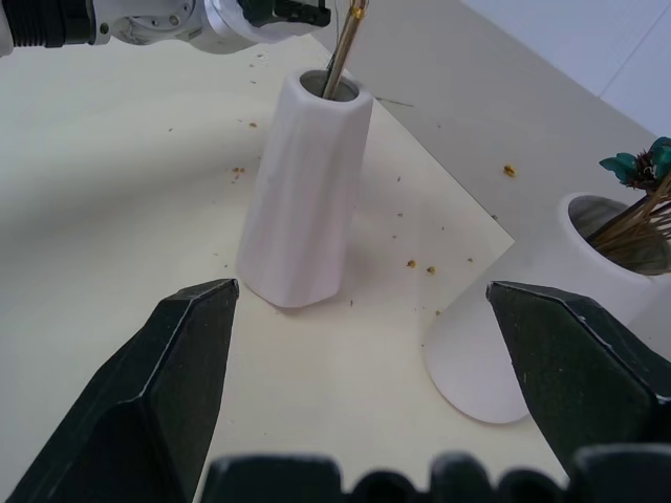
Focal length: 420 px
Operator: Need depth of the surface at (436, 392) from the camera. I need it in millimeters.
Robot: 268 millimeters
Operator: Can you tell how far the slim vase located at (305, 199) is from the camera, in millimeters?
Robot: 218 millimeters
Operator: Say the depth of the surface at (527, 64). I need it in millimeters.
Robot: 693 millimeters
